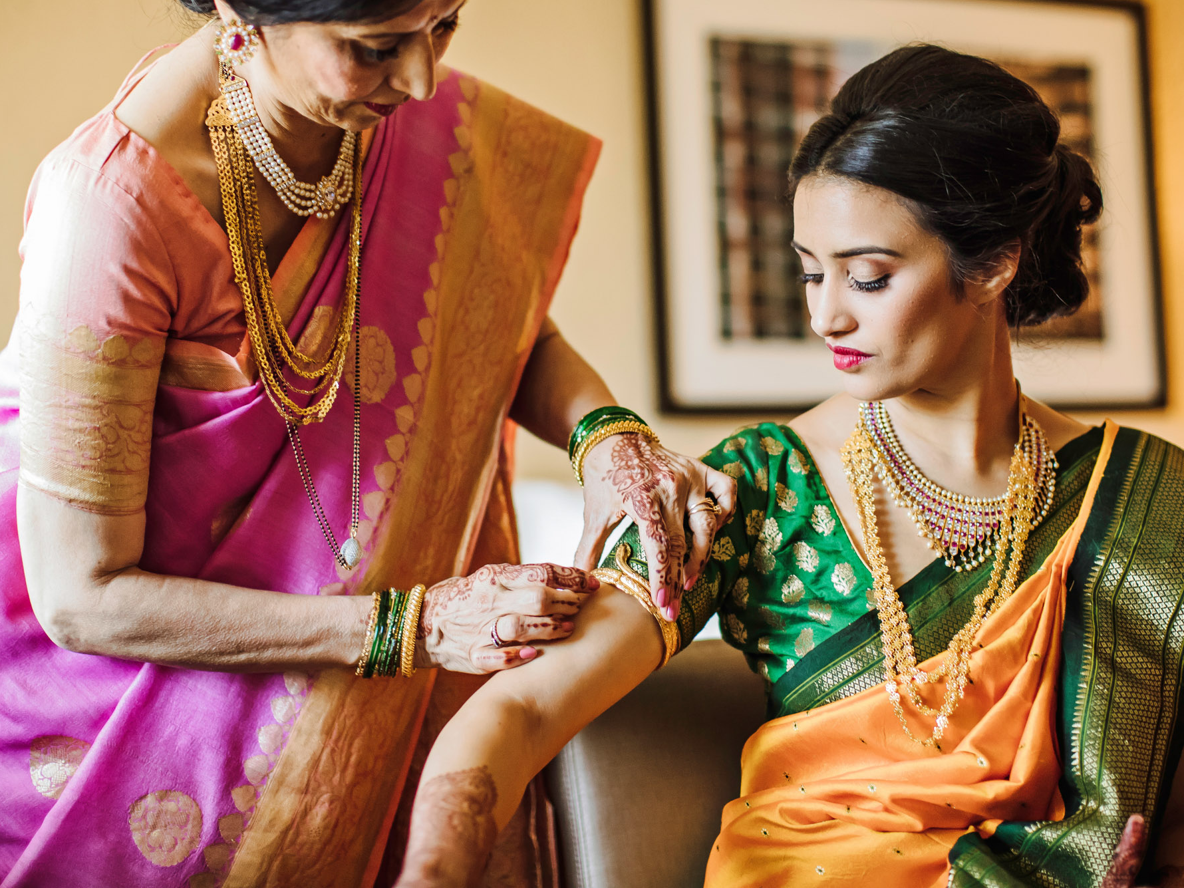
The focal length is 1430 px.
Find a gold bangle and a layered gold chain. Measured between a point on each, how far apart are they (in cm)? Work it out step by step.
Gold bangle: at (641, 595), depth ≈ 103.6 cm
Layered gold chain: at (986, 600), depth ≈ 111.0 cm
Offset across the image ≈ 26.8 cm
Depth offset = 111.0 - 103.6 = 7.4 cm
Distance = sqrt(offset across the image^2 + depth offset^2) = sqrt(26.8^2 + 7.4^2) = 27.8 cm
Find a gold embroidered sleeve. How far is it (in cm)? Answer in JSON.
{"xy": [90, 337], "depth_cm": 92.2}
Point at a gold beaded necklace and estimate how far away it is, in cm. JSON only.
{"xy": [275, 326], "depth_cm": 102.9}
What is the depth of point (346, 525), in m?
1.061
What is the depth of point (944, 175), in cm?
107.1
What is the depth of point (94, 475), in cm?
92.8
